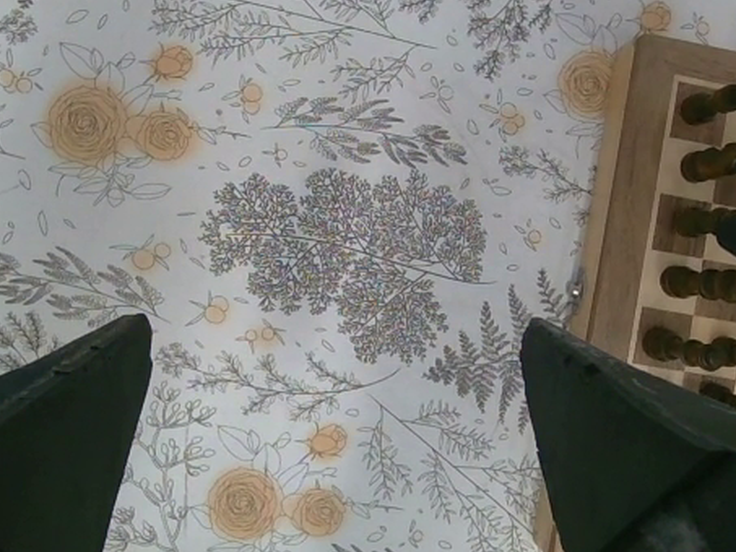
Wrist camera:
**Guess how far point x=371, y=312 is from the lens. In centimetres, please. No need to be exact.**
35 cm.

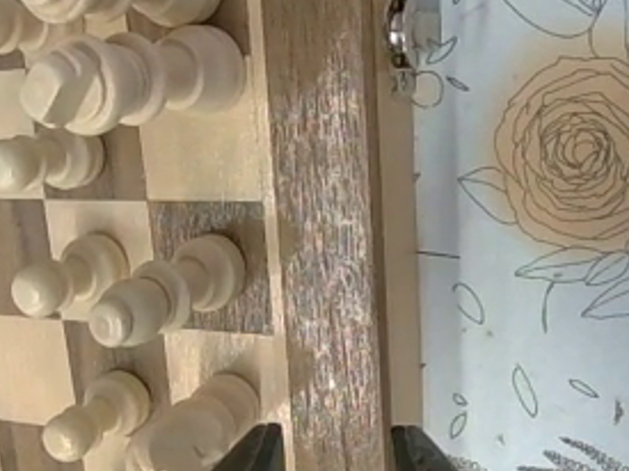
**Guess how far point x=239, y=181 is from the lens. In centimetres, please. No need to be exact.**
20 cm.

